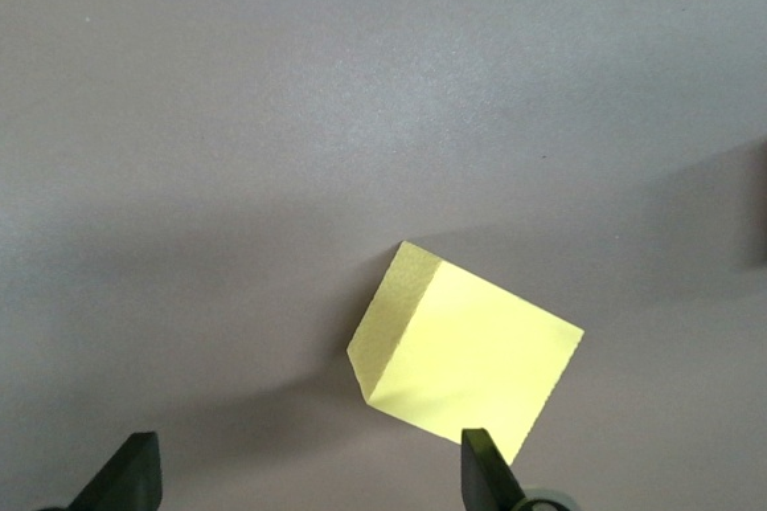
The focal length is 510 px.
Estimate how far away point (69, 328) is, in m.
0.23
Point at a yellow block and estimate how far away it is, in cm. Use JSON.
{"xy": [454, 354], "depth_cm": 18.7}
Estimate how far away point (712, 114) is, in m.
0.25
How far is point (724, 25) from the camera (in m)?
0.25
